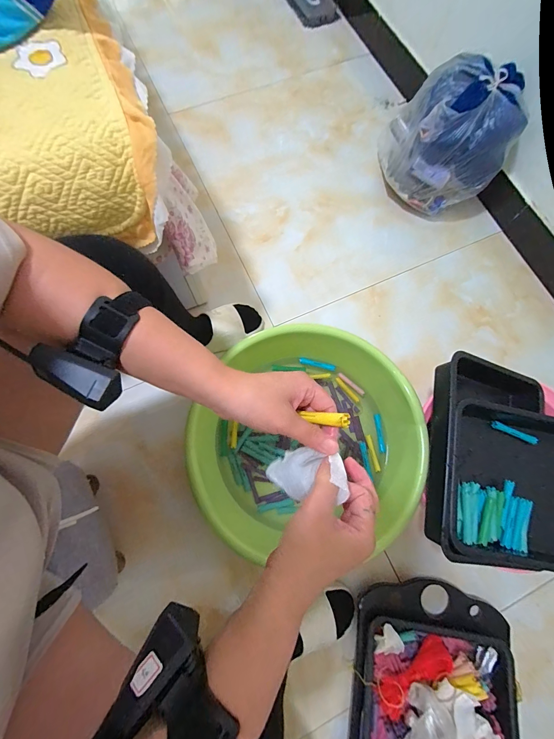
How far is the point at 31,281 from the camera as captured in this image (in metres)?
0.25

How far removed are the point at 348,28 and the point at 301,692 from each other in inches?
75.97

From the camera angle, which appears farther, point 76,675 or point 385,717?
point 385,717

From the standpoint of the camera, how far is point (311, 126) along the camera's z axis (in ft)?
3.30

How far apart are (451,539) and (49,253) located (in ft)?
2.15

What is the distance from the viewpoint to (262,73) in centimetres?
106.1

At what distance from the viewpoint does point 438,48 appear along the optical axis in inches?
36.74

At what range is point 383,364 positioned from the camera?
0.63 meters

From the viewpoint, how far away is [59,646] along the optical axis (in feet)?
1.09

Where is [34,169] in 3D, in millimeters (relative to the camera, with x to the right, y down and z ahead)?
(-292, -240, 378)

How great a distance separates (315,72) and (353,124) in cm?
26.3

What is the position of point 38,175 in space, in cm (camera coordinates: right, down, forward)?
(-28.8, -23.5, 38.0)

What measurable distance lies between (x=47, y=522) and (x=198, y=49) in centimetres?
148.0

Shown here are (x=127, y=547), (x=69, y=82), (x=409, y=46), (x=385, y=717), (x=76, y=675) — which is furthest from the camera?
(x=409, y=46)

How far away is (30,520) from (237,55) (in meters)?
1.45

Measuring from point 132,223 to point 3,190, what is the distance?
0.14 meters

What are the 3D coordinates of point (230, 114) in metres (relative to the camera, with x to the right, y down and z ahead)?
(-0.148, -0.808, 0.996)

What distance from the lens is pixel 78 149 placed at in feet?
1.26

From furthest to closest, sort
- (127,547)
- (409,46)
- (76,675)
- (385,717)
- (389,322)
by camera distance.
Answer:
(409,46)
(389,322)
(127,547)
(385,717)
(76,675)

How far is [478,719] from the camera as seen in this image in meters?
0.53

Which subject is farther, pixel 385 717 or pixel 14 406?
pixel 385 717

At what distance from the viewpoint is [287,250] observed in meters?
0.90
